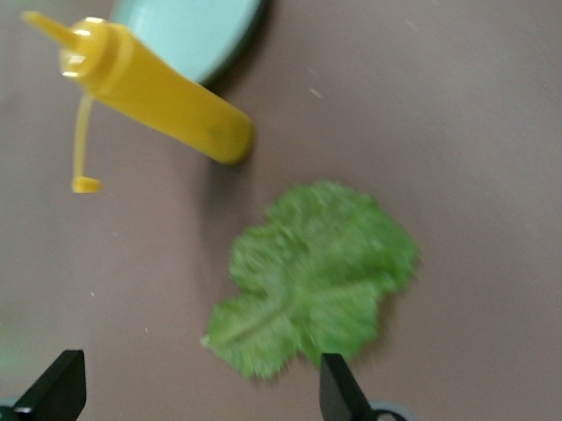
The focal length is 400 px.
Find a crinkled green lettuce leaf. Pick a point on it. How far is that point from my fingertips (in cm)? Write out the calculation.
Where the fingertips would meet: pixel (206, 361), depth: about 16.4 cm
Crinkled green lettuce leaf: pixel (314, 271), depth: about 26.4 cm
Ahead = object depth - fingertip depth = 26.4 - 16.4 = 10.0 cm
Right of the fingertips: about 6.5 cm
Down from the fingertips: about -2.3 cm
Total distance = sqrt(ahead^2 + right^2 + down^2) = sqrt(10.0^2 + 6.5^2 + (-2.3)^2) = 12.1 cm
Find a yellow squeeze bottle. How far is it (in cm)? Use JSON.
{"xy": [118, 73], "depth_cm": 22.7}
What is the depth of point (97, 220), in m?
0.433
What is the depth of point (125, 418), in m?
0.352
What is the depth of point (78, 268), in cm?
43.7
